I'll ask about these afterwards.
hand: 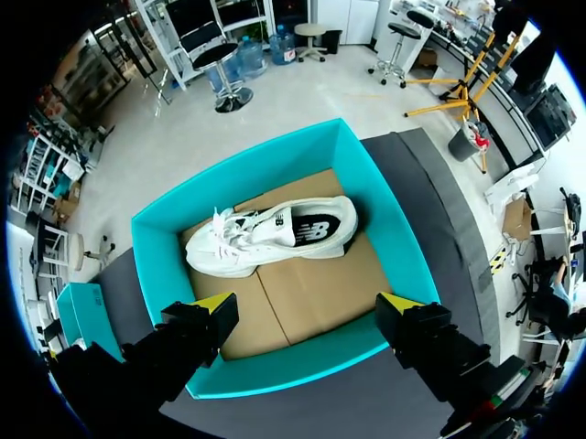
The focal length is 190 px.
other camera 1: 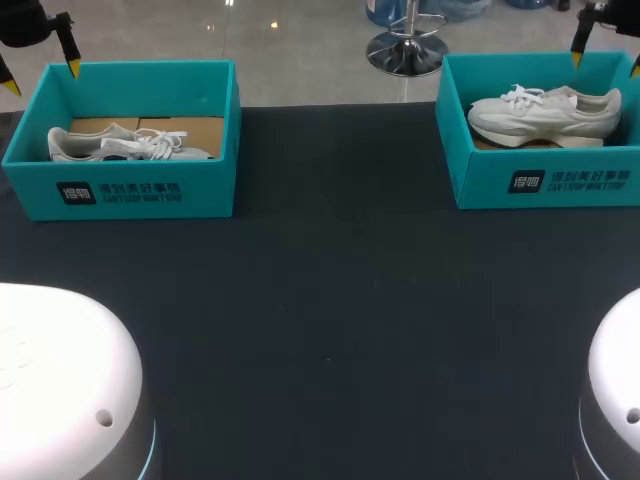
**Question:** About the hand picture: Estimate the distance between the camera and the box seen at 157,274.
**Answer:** 23.1 centimetres.

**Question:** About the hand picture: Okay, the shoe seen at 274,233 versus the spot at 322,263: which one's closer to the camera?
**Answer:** The shoe seen at 274,233.

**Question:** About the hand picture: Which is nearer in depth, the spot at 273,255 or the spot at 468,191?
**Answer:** The spot at 273,255.

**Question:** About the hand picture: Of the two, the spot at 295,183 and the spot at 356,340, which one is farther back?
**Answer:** The spot at 295,183.

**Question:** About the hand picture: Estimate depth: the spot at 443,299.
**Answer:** 31.5 centimetres.

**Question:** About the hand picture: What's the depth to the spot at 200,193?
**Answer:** 26.0 centimetres.

